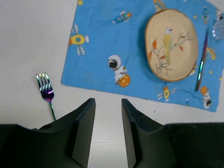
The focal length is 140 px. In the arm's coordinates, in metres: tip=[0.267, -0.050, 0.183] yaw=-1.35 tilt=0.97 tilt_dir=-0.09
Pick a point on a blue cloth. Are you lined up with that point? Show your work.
Blue cloth: at (102, 42)
Where the gripper would land if lowered vertically: (79, 94)
Error right in the picture ~ 0.049 m
Error up in the picture ~ 0.120 m
Picture right, in the arm's axes = (cos(yaw), sin(yaw)) = (cos(-1.35), sin(-1.35)) = (0.219, -0.976)
Picture up, in the arm's axes = (-sin(yaw), cos(yaw)) = (0.976, 0.219)
Move = error right * picture right + error up * picture up = 0.049 * (0.219, -0.976) + 0.120 * (0.976, 0.219) = (0.128, -0.022) m
Goal = tip + move = (0.267, -0.050) + (0.128, -0.022) = (0.395, -0.072) m
Distance to move = sqrt(0.128**2 + (-0.022)**2) = 0.130 m
Lined up (within 0.02 m)? 0.130 >= 0.02, so no
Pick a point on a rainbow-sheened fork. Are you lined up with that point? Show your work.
Rainbow-sheened fork: at (46, 89)
Where the gripper would land if lowered vertically: (79, 94)
Error right in the picture ~ -0.068 m
Error up in the picture ~ 0.011 m
Picture right, in the arm's axes = (cos(yaw), sin(yaw)) = (cos(-1.35), sin(-1.35)) = (0.219, -0.976)
Picture up, in the arm's axes = (-sin(yaw), cos(yaw)) = (0.976, 0.219)
Move = error right * picture right + error up * picture up = -0.068 * (0.219, -0.976) + 0.011 * (0.976, 0.219) = (-0.004, 0.069) m
Goal = tip + move = (0.267, -0.050) + (-0.004, 0.069) = (0.263, 0.019) m
Distance to move = sqrt((-0.004)**2 + 0.069**2) = 0.069 m
Lined up (within 0.02 m)? 0.069 >= 0.02, so no
